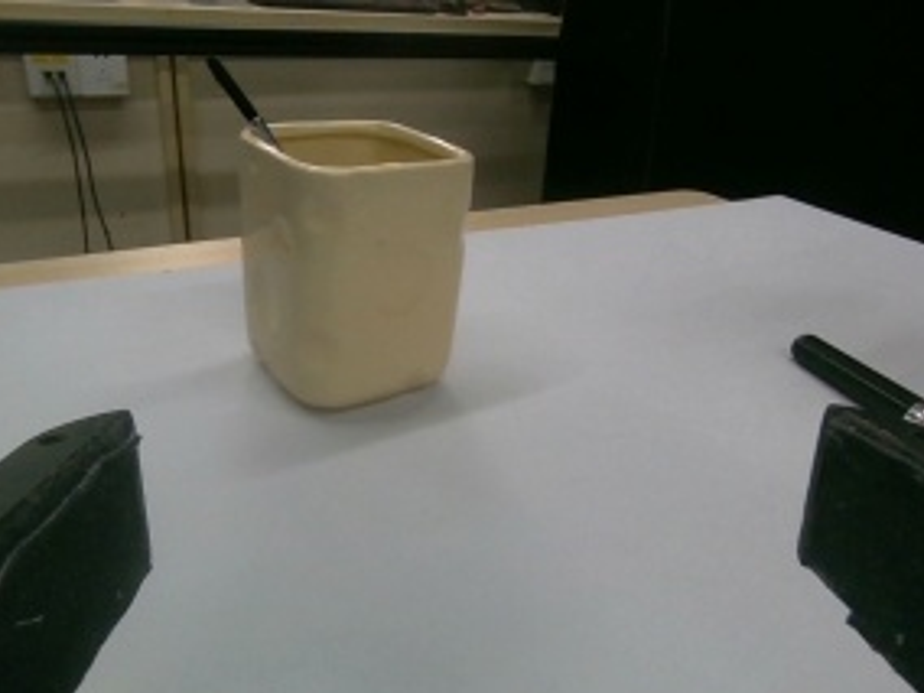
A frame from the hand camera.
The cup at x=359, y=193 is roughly 94 millimetres across.
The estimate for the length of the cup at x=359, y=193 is 133 millimetres.
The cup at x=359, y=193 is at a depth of 262 millimetres.
